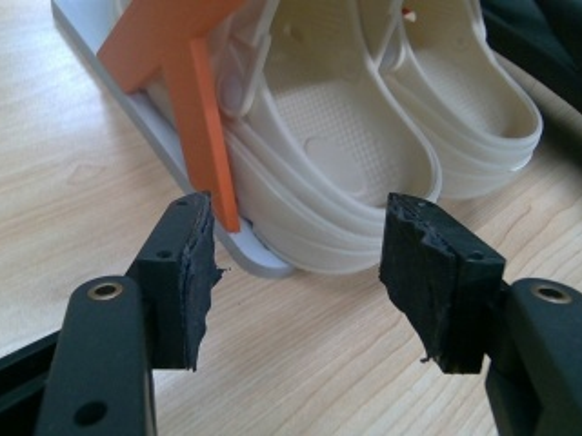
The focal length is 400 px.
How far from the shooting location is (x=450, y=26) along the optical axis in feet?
0.892

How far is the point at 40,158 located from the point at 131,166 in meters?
0.046

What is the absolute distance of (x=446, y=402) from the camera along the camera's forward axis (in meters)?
0.200

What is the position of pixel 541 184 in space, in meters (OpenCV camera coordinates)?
(0.198, -0.027, 0.330)

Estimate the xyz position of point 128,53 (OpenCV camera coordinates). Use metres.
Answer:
(-0.084, -0.085, 0.197)

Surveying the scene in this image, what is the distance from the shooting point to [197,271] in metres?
0.086

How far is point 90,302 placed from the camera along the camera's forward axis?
66 millimetres

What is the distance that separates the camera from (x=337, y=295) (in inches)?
8.36

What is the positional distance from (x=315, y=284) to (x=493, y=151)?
4.76 inches

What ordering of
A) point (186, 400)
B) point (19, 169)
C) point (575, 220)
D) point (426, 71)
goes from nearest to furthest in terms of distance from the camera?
point (186, 400) < point (19, 169) < point (426, 71) < point (575, 220)

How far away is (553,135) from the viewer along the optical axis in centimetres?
37.9

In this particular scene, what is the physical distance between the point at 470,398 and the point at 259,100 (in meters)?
0.180

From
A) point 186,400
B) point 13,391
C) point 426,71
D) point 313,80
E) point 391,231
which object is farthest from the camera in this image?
point 426,71

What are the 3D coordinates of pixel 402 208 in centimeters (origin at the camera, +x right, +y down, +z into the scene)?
(2.8, -0.3, 10.2)

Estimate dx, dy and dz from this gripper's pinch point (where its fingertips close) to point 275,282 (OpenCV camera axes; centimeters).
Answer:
(-0.9, 2.6, 9.0)

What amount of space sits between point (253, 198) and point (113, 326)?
127 mm

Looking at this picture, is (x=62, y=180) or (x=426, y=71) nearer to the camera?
(x=62, y=180)

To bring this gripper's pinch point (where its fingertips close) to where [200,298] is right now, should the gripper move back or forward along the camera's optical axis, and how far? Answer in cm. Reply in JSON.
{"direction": "back", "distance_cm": 2.4}

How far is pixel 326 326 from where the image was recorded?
20.1cm

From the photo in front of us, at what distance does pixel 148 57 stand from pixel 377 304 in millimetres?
172

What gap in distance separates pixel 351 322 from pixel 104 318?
0.527ft

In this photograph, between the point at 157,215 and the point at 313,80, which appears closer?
the point at 157,215

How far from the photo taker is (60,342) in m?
0.057

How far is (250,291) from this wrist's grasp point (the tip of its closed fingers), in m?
0.091

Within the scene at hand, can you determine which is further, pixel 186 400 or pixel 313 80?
pixel 313 80

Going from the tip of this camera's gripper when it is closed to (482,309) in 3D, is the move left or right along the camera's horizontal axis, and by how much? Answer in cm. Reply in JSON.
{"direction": "right", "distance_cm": 3.6}

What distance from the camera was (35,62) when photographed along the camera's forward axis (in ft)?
0.758
